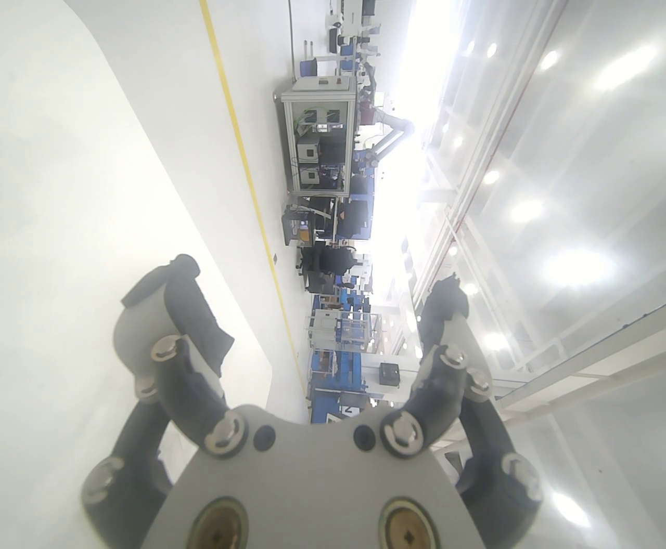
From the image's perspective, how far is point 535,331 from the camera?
13.403 feet

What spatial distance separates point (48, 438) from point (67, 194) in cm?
24.1

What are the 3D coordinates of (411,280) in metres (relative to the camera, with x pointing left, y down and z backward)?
(-2.813, 0.256, -7.166)

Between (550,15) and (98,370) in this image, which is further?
(550,15)

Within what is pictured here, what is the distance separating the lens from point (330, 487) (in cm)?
5.6

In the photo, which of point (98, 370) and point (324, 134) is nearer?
point (98, 370)

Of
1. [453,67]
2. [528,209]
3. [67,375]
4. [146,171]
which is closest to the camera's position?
[67,375]

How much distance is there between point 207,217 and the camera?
1.532 meters

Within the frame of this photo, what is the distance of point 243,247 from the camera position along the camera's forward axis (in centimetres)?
206.5

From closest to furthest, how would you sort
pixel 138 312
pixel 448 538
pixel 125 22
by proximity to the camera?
pixel 448 538 → pixel 138 312 → pixel 125 22

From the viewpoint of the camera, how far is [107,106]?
11.43 inches

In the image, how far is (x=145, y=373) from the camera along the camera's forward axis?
0.276ft

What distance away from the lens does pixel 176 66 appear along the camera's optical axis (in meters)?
1.167

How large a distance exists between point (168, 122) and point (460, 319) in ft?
5.067

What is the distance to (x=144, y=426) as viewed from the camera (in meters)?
0.081

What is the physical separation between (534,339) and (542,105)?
405.9 centimetres

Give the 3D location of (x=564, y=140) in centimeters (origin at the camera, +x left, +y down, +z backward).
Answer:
(-368.7, -199.7, -351.0)

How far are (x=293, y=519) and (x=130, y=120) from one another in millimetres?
461

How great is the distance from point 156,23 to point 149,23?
4.5cm

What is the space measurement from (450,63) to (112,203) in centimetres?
824.4

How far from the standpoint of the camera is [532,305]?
13.539ft

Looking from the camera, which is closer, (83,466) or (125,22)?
(83,466)

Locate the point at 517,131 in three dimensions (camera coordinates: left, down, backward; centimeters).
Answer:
(-382.2, -272.6, -449.3)
